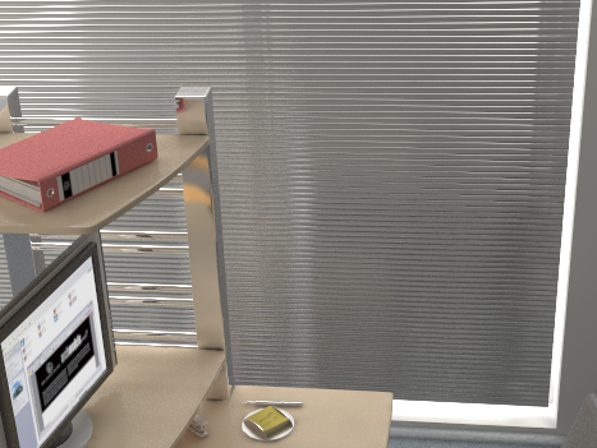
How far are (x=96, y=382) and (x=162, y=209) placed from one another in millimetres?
1215

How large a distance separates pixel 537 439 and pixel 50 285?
2108 mm

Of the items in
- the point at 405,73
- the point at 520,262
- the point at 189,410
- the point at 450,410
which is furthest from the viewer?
the point at 450,410

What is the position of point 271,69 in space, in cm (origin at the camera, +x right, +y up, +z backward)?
(-8, 47, -348)

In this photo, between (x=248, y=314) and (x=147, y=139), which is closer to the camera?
(x=147, y=139)

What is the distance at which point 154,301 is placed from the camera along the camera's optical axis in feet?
9.32

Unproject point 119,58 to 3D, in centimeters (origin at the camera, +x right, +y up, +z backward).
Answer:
(-56, 52, -352)

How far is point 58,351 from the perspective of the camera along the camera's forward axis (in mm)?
2416

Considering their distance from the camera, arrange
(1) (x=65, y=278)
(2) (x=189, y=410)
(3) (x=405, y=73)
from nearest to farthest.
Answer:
1. (1) (x=65, y=278)
2. (2) (x=189, y=410)
3. (3) (x=405, y=73)

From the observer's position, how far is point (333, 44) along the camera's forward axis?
11.2 feet

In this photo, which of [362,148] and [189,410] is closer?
[189,410]

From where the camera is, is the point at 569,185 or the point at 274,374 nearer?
the point at 569,185

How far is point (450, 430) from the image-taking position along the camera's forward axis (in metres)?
3.91

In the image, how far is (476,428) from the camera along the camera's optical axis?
391 cm

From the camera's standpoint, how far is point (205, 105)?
8.36 feet

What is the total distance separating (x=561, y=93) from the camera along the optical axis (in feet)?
11.2

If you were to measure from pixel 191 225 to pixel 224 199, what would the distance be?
1007mm

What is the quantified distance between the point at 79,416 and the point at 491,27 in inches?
65.0

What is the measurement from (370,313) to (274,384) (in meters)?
0.46

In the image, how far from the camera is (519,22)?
10.9 ft

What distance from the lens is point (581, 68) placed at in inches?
135

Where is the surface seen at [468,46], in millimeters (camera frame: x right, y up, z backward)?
(500, 524, -3370)

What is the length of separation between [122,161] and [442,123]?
1.39 metres
